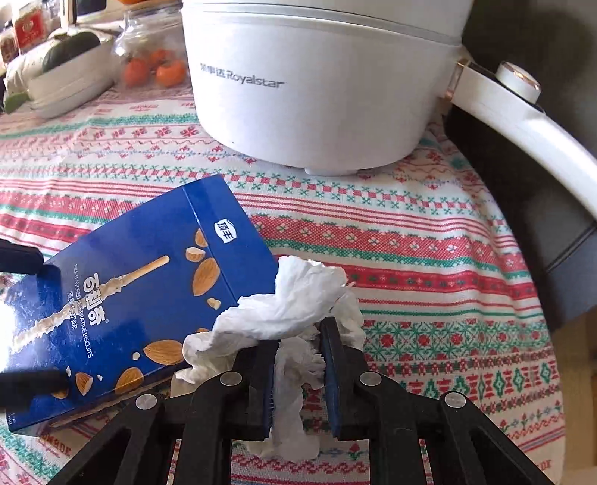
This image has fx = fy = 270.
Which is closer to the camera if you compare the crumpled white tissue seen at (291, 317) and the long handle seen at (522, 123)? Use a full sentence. Comparing the crumpled white tissue seen at (291, 317) with the long handle seen at (522, 123), the nearer to the camera is the crumpled white tissue.
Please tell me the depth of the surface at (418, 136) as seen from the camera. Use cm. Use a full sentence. In this image, the depth of the surface at (418, 136) is roughly 20.5 cm.
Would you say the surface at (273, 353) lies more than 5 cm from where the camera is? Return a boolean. true
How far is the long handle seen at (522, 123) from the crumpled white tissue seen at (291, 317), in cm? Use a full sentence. From the long handle seen at (522, 123) to the crumpled white tissue seen at (291, 317) it is 18.8 cm.
